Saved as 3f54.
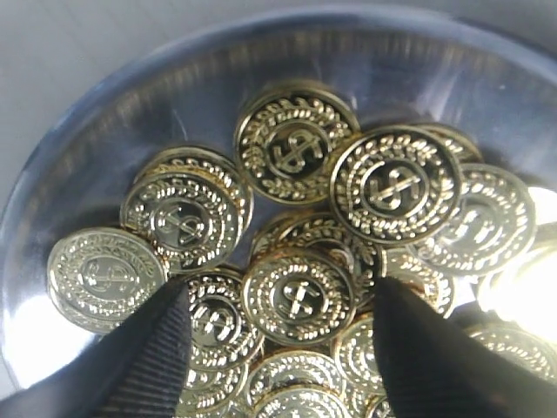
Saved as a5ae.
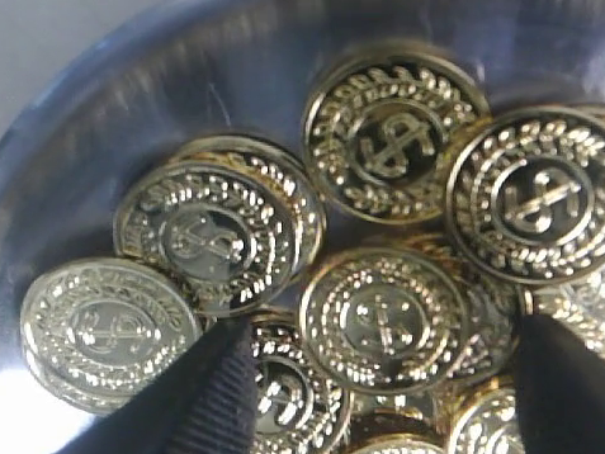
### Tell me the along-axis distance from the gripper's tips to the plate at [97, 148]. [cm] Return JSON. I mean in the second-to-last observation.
{"estimate_cm": 1.5}

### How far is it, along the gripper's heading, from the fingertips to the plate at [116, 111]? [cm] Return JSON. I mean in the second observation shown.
{"estimate_cm": 0.7}

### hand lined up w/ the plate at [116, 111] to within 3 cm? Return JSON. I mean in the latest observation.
{"estimate": false}

